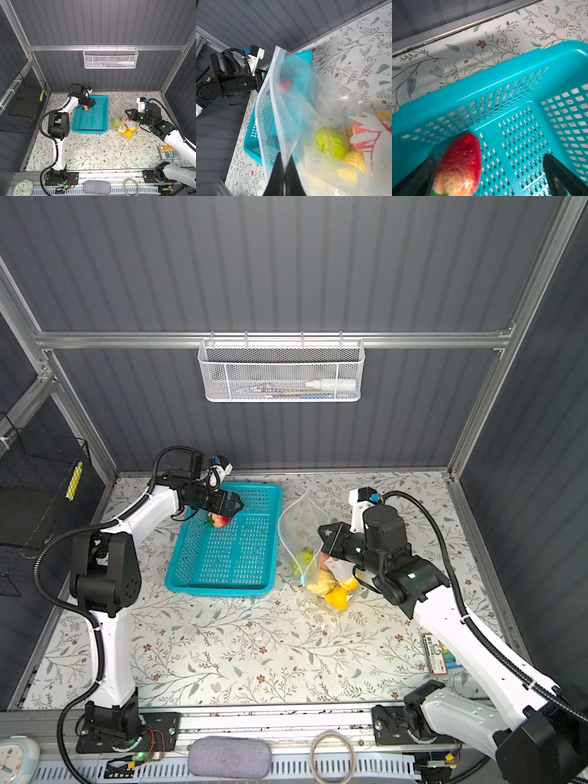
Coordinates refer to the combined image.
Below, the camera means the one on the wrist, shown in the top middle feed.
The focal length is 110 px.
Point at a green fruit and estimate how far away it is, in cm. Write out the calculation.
Position in the image: (330, 144)
Edge pixels: (326, 154), (337, 131)
Size in pixels = sqrt((337 - 326)**2 + (154 - 131)**2) = 25 px
Real size ~ 5.3 cm
Depth = focal length * real size / size in pixels = 110 * 5.3 / 25 = 23.3 cm
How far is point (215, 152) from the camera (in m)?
0.66
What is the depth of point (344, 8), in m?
0.41
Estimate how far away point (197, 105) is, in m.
0.30
